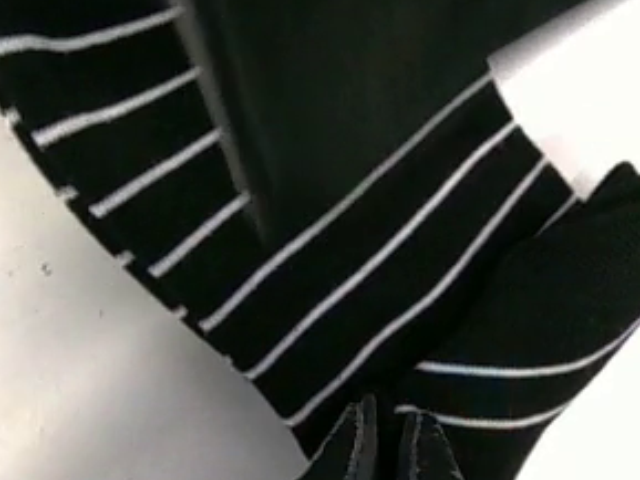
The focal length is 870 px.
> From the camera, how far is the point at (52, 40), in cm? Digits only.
14.1
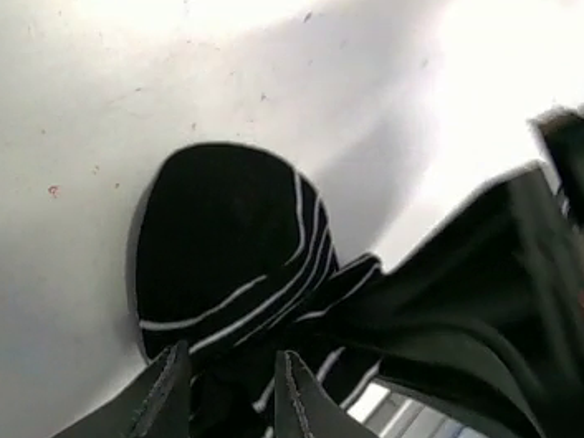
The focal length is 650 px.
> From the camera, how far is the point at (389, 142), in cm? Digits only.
25.9
